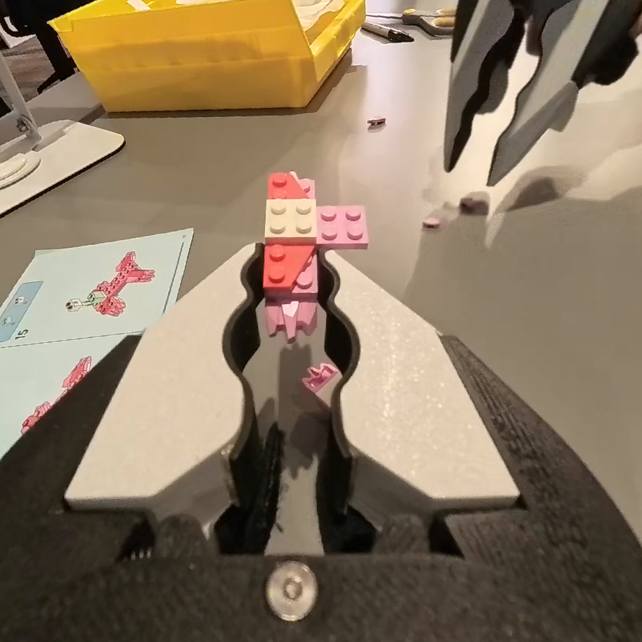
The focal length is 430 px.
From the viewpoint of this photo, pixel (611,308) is 222 millimetres away.
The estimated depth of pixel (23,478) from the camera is 65 millimetres.
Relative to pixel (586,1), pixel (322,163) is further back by 131 millimetres.
